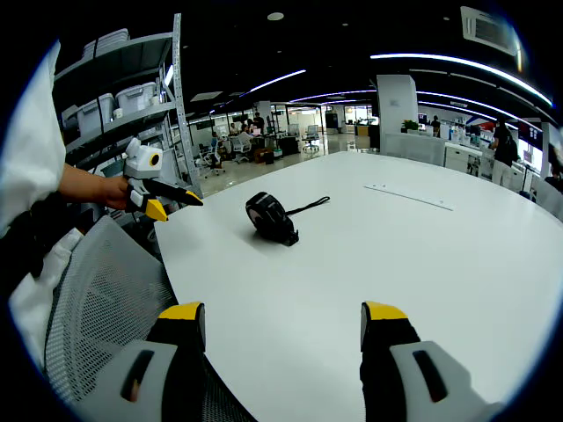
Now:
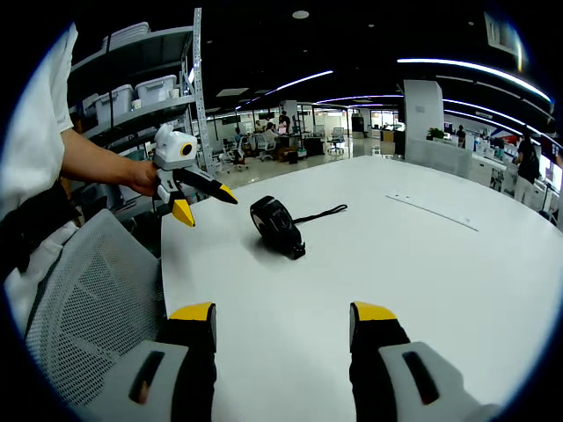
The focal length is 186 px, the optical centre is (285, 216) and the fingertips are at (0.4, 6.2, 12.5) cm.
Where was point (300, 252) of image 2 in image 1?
[294, 239]
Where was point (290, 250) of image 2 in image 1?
[286, 238]
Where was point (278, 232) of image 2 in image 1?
[274, 223]
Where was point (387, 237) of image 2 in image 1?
[370, 222]
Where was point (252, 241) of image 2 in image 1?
[248, 234]
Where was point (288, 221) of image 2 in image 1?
[282, 212]
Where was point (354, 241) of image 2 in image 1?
[340, 227]
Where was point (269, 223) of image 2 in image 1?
[266, 215]
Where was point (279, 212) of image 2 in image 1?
[273, 205]
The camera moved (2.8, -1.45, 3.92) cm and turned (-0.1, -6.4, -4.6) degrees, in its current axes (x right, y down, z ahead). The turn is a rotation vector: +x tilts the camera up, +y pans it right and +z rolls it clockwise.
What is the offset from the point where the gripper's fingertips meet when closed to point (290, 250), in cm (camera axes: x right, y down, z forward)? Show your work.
Match in image 1: (286, 238)
Lens distortion: small
Without the rotation = (286, 238) rotated by (0.1, 6.4, 4.6) degrees = (305, 239)
Disparity in x = 305 − 290 = 15 px
Pixels from centre = 305 − 285 = 20 px
Depth = (focal length × move right − pixels from centre × move ahead) ÷ disparity = (186 × 2.8 − 20 × 3.92) ÷ 15 = (520.8 − 78.4) ÷ 15 = 442.4 ÷ 15 = 29.5 cm
Right of the camera = (x − centre x) × depth ÷ focal length = (290 − 285) × 29.5 ÷ 186 = 0.8 cm
Down from the camera = (y − centre y) × depth ÷ focal length = (250 − 216) × 29.5 ÷ 186 = 5.4 cm
From the fingertips = (right, down, depth) − fingertips = (0.8, 5.4, 29.5) − (0.4, 6.2, 12.5) = (0.4, -0.8, 17.0) cm
Would the fingertips close on that exact spot? no
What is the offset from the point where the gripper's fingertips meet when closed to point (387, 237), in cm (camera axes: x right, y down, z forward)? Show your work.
Match in image 1: (370, 222)
Lens distortion: too large to triangulate
Depth by eye ≈ 31.5 cm
Right of the camera ≈ 19.5 cm
Down from the camera ≈ 4.0 cm
From the fingertips = (right, down, depth) − fingertips = (19.5, 4.0, 31.5) − (0.4, 6.2, 12.5) = (19.1, -2.2, 19.0) cm
Would the fingertips close on that exact spot? no
